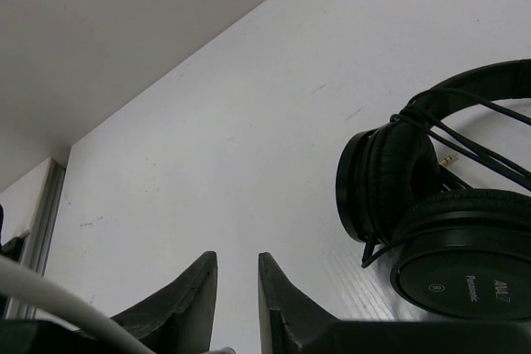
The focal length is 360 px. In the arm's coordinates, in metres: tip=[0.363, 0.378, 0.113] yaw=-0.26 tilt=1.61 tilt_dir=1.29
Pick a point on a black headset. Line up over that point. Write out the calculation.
Black headset: pixel (460, 241)
Spot straight below the gripper: (315, 341)
Gap right in the image ≈ 0.083 m
Gap up in the image ≈ -0.002 m
Image right, in the arm's axes = (cos(yaw), sin(yaw)) = (cos(-0.26), sin(-0.26)) = (0.966, -0.257)
Image up, in the arm's axes = (-sin(yaw), cos(yaw)) = (0.257, 0.966)
Move = gap right × image right + gap up × image up = 0.083 × (0.966, -0.257) + (-0.002) × (0.257, 0.966) = (0.080, -0.023) m
New position = tip + move = (0.363, 0.378) + (0.080, -0.023) = (0.443, 0.355) m
Length of the move = √(0.080² + (-0.023)²) = 0.083 m
Lined up already (within 0.02 m)? 0.083 ≥ 0.02, so no
